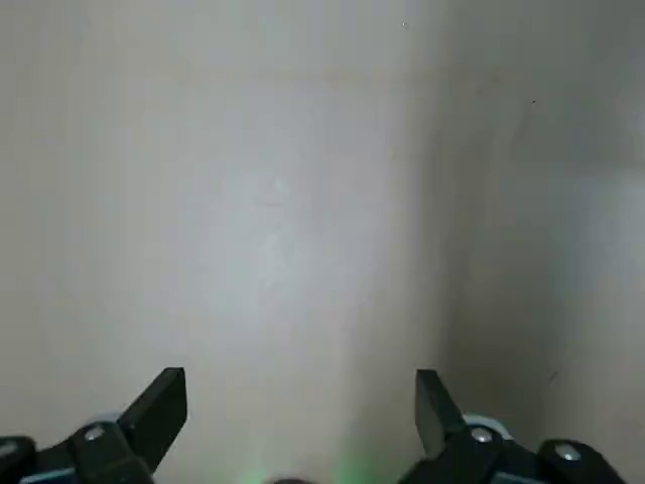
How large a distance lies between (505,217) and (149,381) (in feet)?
2.007

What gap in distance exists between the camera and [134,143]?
0.551 m

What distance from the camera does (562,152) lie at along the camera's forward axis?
0.509 metres

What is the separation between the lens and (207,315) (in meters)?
0.608

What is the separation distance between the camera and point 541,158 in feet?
1.685

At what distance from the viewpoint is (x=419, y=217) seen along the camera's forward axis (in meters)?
0.546

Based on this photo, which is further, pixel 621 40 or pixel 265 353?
pixel 265 353

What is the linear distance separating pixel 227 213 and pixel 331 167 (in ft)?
0.536

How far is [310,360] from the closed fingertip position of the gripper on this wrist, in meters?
0.475

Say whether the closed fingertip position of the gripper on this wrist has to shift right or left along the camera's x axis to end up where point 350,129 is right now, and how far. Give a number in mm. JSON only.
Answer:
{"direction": "right", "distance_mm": 43}

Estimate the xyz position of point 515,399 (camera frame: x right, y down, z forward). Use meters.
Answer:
(0.297, 0.237, 0.603)

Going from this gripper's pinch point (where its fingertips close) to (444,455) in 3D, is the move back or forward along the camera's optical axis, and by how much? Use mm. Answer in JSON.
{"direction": "back", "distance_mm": 65}

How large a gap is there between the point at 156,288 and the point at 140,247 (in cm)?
6.8

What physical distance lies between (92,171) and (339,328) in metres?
0.431

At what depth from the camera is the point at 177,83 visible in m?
0.526

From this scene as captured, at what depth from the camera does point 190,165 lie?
0.552 m

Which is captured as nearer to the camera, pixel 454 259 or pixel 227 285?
pixel 454 259

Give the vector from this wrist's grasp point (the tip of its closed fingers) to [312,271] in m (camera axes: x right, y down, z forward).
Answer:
(-0.008, -0.015, 0.421)

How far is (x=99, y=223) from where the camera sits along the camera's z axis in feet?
1.919

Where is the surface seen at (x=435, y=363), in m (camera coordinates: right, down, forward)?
(0.171, 0.178, 0.598)

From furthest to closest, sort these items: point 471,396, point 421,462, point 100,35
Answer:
1. point 471,396
2. point 100,35
3. point 421,462

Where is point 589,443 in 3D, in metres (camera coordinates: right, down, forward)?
(0.417, 0.308, 0.611)

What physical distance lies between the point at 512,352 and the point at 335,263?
0.299 meters

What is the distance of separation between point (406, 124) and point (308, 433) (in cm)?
50.7

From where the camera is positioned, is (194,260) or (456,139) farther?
(194,260)

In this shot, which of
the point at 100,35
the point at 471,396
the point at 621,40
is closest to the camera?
the point at 621,40

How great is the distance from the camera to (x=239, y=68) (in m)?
0.515
